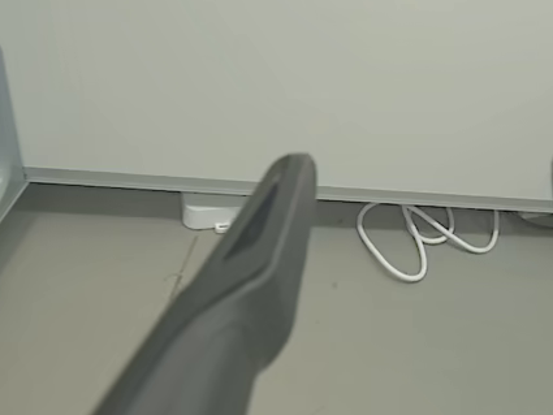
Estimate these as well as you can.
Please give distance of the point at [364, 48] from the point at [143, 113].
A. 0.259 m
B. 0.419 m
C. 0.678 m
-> A
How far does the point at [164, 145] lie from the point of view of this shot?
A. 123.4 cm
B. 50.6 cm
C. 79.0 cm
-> C
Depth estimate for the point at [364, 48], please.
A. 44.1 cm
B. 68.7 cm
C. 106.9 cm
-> B
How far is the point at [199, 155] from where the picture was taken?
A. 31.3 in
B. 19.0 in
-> A
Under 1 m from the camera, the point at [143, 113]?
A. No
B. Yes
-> B
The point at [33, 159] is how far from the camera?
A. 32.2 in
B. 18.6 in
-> A
